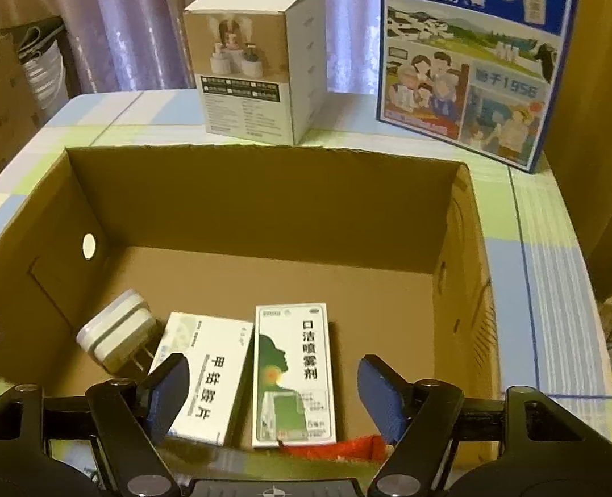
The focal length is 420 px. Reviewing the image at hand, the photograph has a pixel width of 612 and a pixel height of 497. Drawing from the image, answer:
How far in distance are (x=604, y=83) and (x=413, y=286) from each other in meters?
0.449

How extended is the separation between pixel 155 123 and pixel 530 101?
0.474m

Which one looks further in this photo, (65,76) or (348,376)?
(65,76)

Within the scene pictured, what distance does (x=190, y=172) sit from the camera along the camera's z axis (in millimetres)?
311

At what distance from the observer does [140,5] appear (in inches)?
43.52

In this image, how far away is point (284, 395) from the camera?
26.3cm

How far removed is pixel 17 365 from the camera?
0.827ft

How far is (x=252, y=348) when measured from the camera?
11.79 inches

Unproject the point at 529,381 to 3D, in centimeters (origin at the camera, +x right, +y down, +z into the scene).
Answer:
(17.6, 10.1, 28.7)

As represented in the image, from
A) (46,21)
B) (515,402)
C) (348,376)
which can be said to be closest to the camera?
(515,402)

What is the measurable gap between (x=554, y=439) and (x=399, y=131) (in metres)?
0.480

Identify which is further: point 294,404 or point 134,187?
point 134,187

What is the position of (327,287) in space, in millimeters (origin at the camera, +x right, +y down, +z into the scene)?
(18, 32, 351)

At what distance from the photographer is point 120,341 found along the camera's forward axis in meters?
0.269

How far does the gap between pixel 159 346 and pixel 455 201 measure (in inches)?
9.12

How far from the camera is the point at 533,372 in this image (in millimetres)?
292

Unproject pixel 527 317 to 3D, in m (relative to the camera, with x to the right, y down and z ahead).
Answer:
(0.191, 0.057, 0.327)

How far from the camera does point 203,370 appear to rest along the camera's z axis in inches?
11.05

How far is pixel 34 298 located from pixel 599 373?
0.460 m

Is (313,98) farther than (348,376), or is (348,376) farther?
(313,98)

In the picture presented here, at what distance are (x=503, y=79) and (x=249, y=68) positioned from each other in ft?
0.902

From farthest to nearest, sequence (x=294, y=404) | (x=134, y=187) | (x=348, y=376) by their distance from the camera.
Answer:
(x=134, y=187)
(x=348, y=376)
(x=294, y=404)

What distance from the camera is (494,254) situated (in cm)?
37.3
